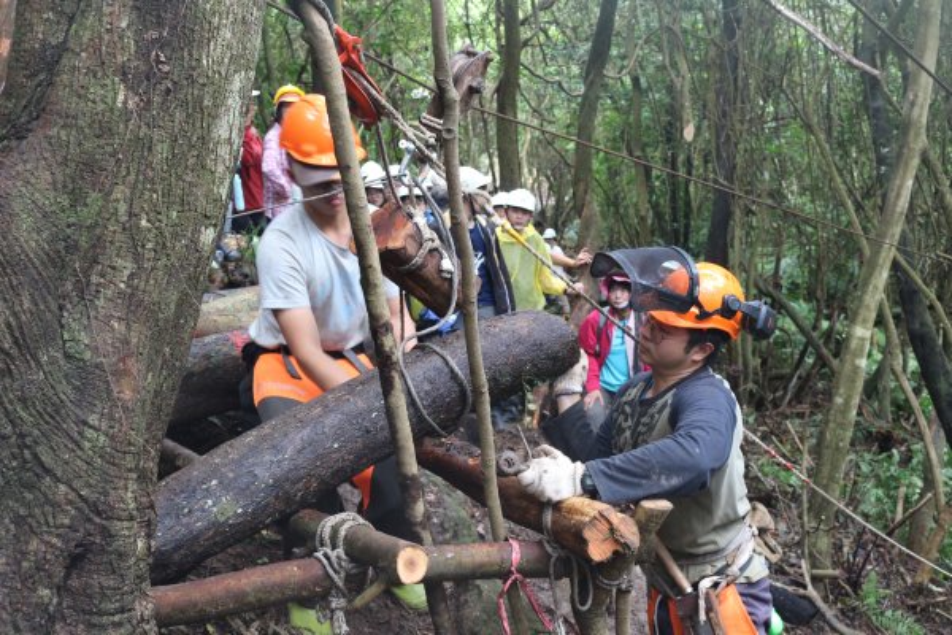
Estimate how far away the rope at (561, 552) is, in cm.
268.2
